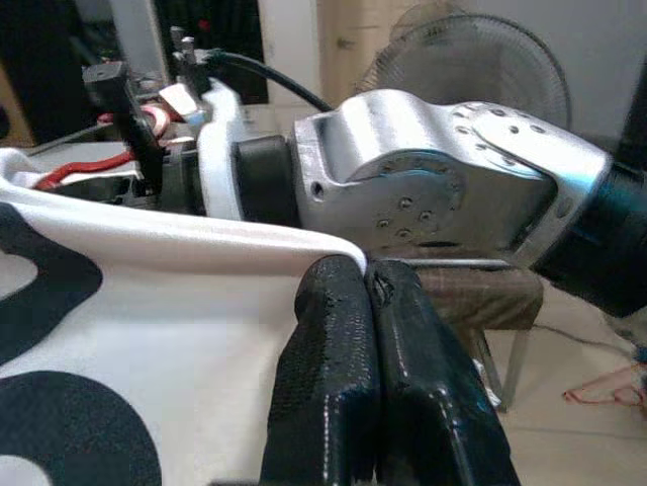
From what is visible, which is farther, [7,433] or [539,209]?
[539,209]

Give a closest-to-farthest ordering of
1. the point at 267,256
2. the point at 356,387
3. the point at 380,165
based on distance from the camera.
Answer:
the point at 356,387 < the point at 267,256 < the point at 380,165

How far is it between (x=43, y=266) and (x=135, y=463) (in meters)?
0.059

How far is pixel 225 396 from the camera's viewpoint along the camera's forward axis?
0.097 m

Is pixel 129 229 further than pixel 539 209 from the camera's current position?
No

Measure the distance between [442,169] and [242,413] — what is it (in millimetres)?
104

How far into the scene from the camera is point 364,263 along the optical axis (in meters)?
0.092

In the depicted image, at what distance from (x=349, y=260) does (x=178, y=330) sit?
0.048 metres

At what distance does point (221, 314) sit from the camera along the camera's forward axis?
102 millimetres

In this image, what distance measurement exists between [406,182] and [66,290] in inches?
4.42

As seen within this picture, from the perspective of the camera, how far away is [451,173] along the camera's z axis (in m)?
0.150

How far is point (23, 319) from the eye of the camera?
0.112 meters

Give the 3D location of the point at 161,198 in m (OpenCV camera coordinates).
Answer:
(-0.061, -0.016, 0.148)

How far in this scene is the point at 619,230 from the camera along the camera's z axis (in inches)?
6.48

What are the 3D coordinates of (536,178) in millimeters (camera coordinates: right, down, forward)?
(80, -26, 159)

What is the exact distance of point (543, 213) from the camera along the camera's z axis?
17.0cm

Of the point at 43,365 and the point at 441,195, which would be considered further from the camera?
the point at 441,195

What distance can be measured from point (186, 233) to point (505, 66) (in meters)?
0.827

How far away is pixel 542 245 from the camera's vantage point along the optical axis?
0.174 meters

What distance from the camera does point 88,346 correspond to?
107 mm

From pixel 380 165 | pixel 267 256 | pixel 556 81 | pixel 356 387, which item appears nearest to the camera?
pixel 356 387

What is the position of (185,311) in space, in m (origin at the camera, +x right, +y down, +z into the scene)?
(-0.036, 0.017, 0.104)
